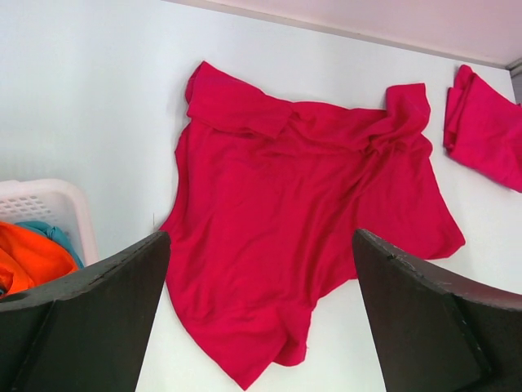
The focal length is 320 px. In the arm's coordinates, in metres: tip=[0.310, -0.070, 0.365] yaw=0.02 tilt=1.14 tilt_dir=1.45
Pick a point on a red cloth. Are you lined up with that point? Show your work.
Red cloth: pixel (281, 177)
Spot straight below the gripper: (194, 264)
Error right in the picture ~ 0.139 m
Error up in the picture ~ 0.146 m
Picture right, in the arm's axes = (cos(yaw), sin(yaw)) = (cos(0.02), sin(0.02)) = (1.000, 0.020)
Picture up, in the arm's axes = (-sin(yaw), cos(yaw)) = (-0.020, 1.000)
Move = error right * picture right + error up * picture up = 0.139 * (1.000, 0.020) + 0.146 * (-0.020, 1.000) = (0.136, 0.149) m
Goal = tip + move = (0.310, -0.070) + (0.136, 0.149) = (0.446, 0.079) m
Distance to move = sqrt(0.136**2 + 0.149**2) = 0.202 m
Lined up (within 0.02 m)? 0.202 >= 0.02, so no
